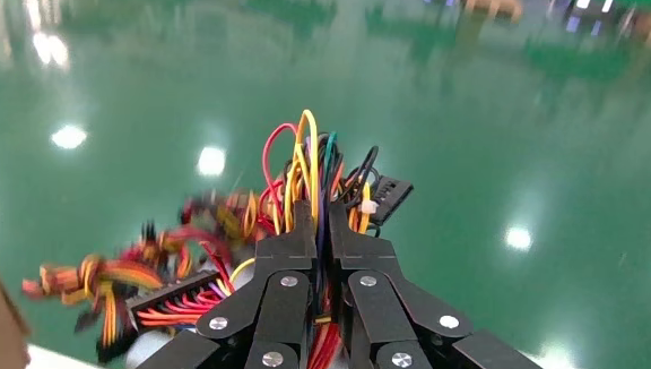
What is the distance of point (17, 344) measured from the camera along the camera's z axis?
475 millimetres

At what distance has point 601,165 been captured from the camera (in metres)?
2.703

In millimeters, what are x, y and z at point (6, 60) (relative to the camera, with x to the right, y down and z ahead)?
(-1927, -749, 2854)

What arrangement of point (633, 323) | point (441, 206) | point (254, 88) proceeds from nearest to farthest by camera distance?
point (633, 323), point (441, 206), point (254, 88)

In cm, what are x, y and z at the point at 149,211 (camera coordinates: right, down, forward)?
(-71.2, 10.7, 194.0)

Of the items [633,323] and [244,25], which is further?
[244,25]

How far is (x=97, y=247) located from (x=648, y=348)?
6.341 feet

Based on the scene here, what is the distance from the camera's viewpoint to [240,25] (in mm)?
3813

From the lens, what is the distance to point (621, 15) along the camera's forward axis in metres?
4.941

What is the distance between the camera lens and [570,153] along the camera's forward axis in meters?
2.783

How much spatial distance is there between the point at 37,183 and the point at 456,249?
174.9 cm

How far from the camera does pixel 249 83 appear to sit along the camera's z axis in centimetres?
305.0

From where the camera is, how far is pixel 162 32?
353.6 cm

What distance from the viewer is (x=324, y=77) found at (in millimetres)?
3239

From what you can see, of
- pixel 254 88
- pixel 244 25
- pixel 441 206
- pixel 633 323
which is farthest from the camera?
pixel 244 25

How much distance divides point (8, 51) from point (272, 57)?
5.515 ft

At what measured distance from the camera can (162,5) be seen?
13.171 ft

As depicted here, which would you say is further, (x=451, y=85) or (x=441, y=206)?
(x=451, y=85)

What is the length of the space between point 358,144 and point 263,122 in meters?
0.527

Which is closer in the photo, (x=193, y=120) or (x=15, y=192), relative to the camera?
(x=15, y=192)

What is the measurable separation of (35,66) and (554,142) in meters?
3.045

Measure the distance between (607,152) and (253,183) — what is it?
1977mm

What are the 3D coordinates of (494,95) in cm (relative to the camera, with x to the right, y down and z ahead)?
(107.6, -56.6, 329.0)
